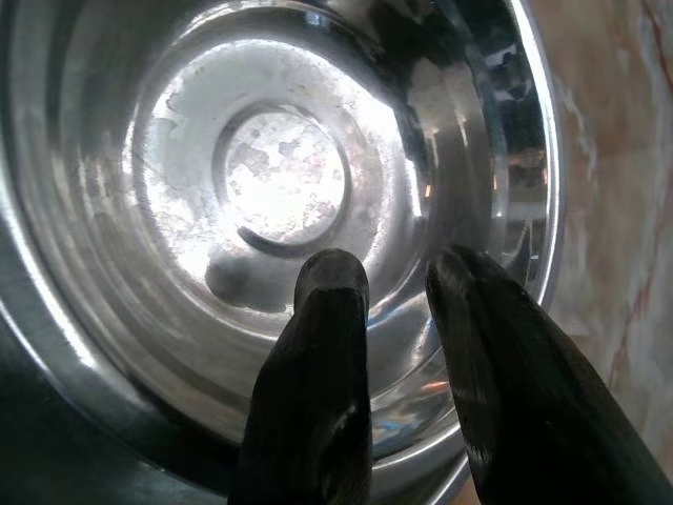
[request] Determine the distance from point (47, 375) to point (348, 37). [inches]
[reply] 5.0in
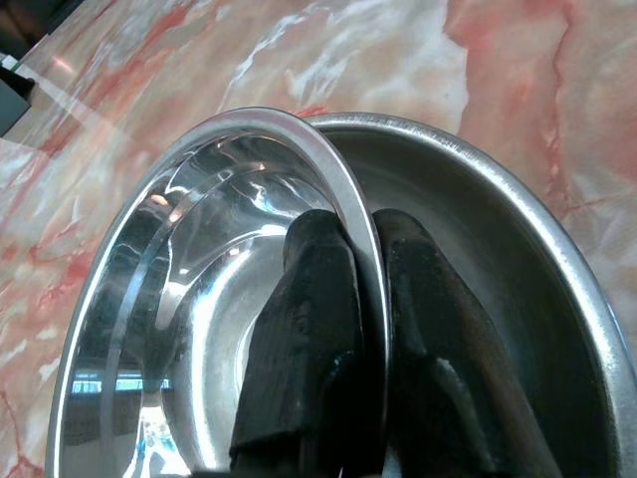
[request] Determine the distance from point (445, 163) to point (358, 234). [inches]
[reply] 2.3in
